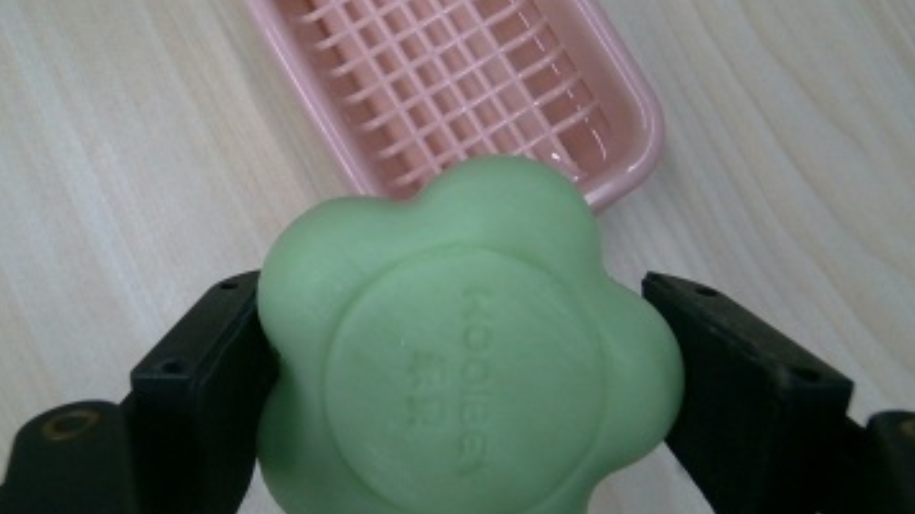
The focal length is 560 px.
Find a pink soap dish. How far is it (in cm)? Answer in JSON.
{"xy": [451, 65], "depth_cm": 17.0}
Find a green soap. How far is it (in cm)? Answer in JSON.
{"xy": [463, 372], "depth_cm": 6.6}
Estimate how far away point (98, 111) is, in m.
0.187
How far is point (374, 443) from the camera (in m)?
0.068
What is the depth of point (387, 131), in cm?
16.8
